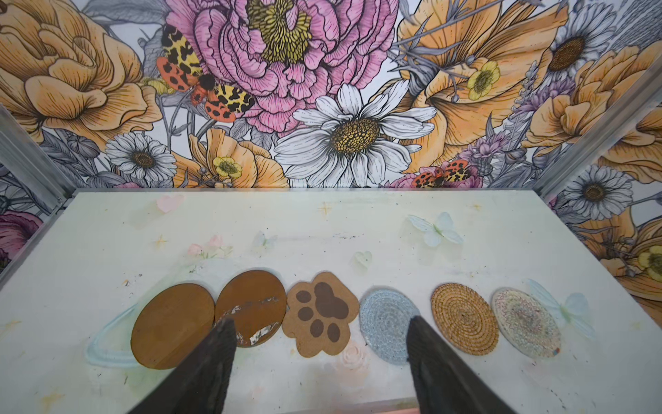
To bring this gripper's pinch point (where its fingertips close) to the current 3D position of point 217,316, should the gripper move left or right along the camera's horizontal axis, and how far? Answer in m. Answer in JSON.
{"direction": "left", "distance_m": 0.159}

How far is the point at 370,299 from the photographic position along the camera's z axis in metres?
0.394

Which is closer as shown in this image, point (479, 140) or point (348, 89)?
point (348, 89)

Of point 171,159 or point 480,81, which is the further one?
point 171,159

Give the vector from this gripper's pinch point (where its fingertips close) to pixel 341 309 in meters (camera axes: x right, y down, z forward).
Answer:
(0.032, 0.117, 0.286)

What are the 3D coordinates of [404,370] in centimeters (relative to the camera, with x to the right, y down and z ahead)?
(12.0, 23.3, 33.9)

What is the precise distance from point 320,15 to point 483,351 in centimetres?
53.8

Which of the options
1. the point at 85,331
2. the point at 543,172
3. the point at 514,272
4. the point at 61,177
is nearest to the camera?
the point at 85,331

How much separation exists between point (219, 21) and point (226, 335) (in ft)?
1.331

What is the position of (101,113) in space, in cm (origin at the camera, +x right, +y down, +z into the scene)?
(-40.0, -14.5, 42.1)

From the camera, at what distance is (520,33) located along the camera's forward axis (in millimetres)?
387

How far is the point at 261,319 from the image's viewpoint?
35.5cm

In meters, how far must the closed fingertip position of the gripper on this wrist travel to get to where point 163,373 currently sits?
0.347

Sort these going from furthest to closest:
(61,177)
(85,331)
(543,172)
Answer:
(543,172), (61,177), (85,331)

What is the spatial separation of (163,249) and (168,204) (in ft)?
0.353

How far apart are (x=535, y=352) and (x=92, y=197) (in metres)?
0.859

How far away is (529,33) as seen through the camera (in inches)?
15.29

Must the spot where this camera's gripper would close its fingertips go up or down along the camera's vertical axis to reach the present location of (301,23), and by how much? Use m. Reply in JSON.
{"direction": "up", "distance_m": 0.300}

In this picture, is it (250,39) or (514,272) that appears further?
(514,272)

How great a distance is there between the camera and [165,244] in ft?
1.429

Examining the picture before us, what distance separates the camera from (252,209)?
50.6 centimetres

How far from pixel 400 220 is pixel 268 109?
35.3 cm

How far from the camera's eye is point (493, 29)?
38.0 cm

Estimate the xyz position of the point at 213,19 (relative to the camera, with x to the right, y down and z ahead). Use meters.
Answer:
(-0.159, -0.246, 0.341)

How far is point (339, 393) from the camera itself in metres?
0.314

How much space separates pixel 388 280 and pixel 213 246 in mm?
332

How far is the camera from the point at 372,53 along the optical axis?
389 mm
